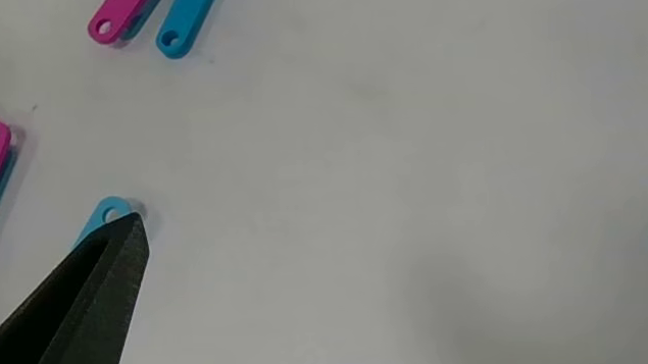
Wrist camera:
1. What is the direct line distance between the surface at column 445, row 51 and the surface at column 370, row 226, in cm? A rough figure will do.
10 centimeters
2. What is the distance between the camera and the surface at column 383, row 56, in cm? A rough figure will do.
34 centimeters
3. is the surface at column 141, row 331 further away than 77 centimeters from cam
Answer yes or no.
no
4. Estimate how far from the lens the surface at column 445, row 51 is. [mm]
338 millimeters
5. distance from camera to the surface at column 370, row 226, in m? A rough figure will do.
0.31 meters
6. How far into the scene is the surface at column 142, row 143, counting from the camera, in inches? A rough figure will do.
14 inches
